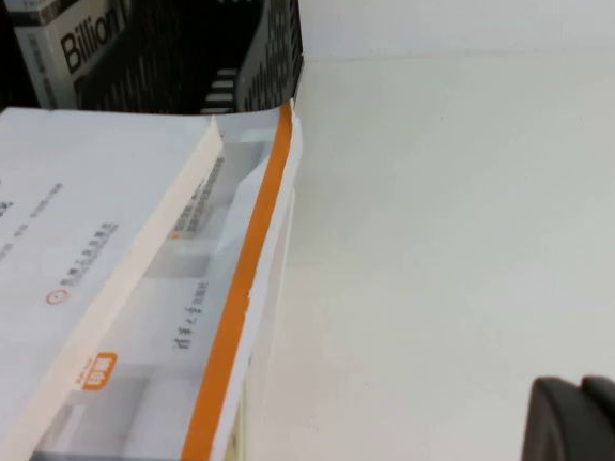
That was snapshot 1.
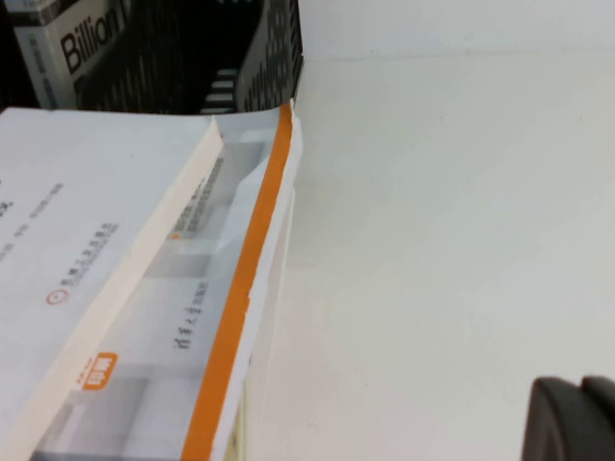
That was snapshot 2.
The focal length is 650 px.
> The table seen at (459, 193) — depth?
The table seen at (459, 193) sits 16.2 inches from the camera.
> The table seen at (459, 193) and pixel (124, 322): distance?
In the real scene, the table seen at (459, 193) and pixel (124, 322) are separated by 10.1 inches, point to point.
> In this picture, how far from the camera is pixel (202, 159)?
The picture puts pixel (202, 159) at a depth of 10.8 inches.
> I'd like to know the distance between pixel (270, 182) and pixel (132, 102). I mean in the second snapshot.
The distance separating pixel (270, 182) and pixel (132, 102) is roughly 6.2 inches.
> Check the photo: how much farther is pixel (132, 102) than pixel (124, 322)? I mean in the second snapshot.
Pixel (132, 102) sits deeper in the scene than pixel (124, 322), by 6.6 inches.
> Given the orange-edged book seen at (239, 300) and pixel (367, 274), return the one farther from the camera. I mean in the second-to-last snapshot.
Of the orange-edged book seen at (239, 300) and pixel (367, 274), the camera is farther from pixel (367, 274).
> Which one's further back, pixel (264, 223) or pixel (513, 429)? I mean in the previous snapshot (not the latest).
When pixel (264, 223) and pixel (513, 429) are compared by camera distance, the farther is pixel (513, 429).
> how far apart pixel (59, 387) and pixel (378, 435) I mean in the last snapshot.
The straight-line distance between pixel (59, 387) and pixel (378, 435) is 5.8 inches.
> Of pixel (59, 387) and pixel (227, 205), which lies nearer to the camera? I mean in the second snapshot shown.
When pixel (59, 387) and pixel (227, 205) are compared by distance to the camera, the closer is pixel (59, 387).
